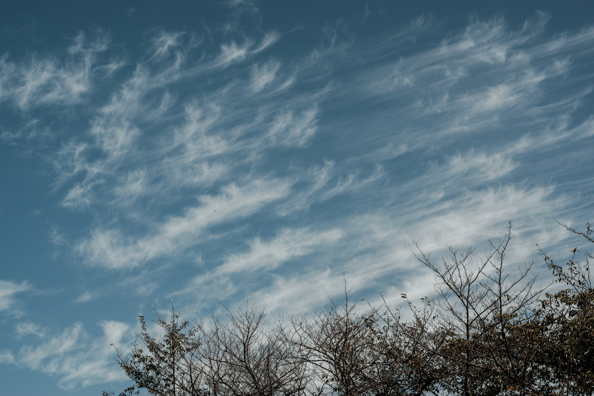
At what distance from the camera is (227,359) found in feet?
44.7

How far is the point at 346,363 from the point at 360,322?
4.79ft

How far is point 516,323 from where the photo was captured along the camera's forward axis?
1173 cm

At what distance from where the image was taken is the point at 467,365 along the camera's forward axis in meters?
11.9

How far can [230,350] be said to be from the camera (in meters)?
13.6

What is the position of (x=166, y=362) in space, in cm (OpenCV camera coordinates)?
(-505, 635, 1644)

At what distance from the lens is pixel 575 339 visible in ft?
34.1

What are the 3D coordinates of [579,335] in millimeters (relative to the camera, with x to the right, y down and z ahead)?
(7118, 3461, 10734)

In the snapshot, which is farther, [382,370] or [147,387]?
[147,387]

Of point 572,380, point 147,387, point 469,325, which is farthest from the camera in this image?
point 147,387

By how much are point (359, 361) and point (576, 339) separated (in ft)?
18.8

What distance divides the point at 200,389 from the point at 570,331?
37.4 ft

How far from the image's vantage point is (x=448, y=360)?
12.0 meters

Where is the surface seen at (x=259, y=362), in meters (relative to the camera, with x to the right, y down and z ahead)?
(-1.17, 5.22, 13.48)

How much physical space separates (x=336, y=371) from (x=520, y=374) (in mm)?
4954

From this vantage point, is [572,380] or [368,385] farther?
[368,385]

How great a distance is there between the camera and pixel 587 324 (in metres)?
10.5

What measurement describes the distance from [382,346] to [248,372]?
14.0 ft

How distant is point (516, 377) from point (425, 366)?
2325 millimetres

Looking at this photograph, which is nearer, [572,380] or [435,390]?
[572,380]

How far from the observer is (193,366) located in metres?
14.4

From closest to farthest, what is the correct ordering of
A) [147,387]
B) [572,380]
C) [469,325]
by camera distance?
[572,380], [469,325], [147,387]

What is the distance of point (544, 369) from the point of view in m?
11.0
